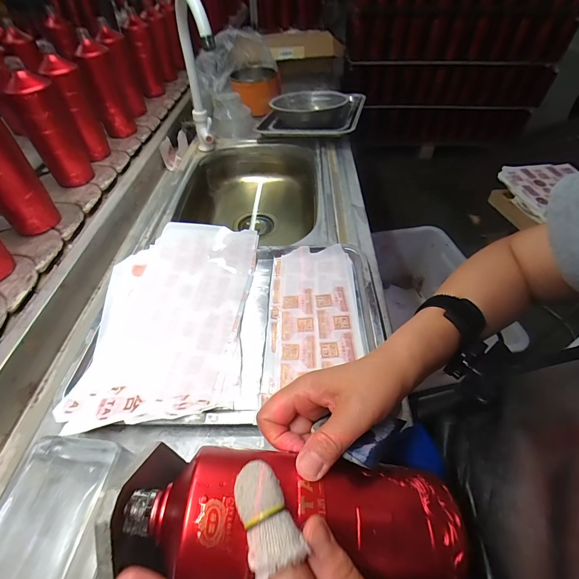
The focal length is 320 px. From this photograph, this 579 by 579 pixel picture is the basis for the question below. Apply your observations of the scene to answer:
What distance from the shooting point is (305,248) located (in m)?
0.52

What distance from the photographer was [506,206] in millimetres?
1074

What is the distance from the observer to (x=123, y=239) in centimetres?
64.1

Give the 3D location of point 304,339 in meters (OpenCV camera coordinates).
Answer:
(0.020, 0.065, 0.419)

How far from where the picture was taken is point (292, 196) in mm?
796

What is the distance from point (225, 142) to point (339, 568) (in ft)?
2.86

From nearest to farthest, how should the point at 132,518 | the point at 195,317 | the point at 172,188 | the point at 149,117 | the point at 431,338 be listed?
1. the point at 132,518
2. the point at 431,338
3. the point at 195,317
4. the point at 172,188
5. the point at 149,117

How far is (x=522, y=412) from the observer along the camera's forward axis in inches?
9.29

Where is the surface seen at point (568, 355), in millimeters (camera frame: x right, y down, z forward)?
(186, 44, 214)

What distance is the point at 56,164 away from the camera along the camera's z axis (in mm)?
644

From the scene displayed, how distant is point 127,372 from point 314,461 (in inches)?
11.31

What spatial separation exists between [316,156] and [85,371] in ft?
2.11

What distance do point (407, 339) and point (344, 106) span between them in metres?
0.75

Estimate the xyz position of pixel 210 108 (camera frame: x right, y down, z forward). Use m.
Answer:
(-0.201, -0.462, 0.819)

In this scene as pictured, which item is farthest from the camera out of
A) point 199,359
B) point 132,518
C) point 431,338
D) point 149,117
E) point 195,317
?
point 149,117

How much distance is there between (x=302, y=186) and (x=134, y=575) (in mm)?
763

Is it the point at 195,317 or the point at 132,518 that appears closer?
the point at 132,518

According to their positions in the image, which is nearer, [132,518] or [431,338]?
[132,518]

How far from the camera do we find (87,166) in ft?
2.22

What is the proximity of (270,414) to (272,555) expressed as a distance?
0.321 feet

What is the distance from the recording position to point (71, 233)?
0.55 m

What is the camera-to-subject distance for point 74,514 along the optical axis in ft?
0.88
